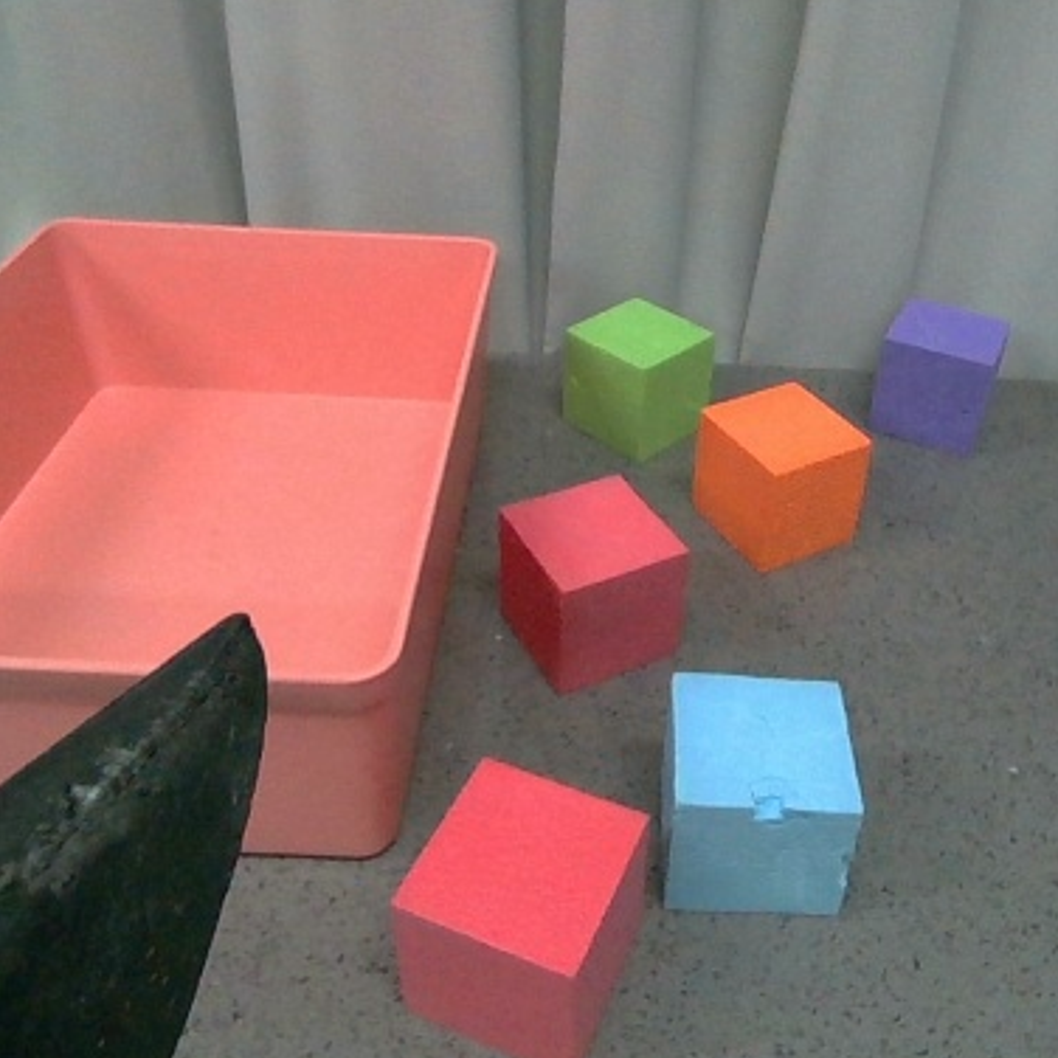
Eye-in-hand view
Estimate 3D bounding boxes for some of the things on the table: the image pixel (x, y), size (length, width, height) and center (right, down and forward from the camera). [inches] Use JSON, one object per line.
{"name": "light blue cube", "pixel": [763, 811], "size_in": [2.5, 2.2, 2.3], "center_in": [3.0, 3.8, 15.7]}

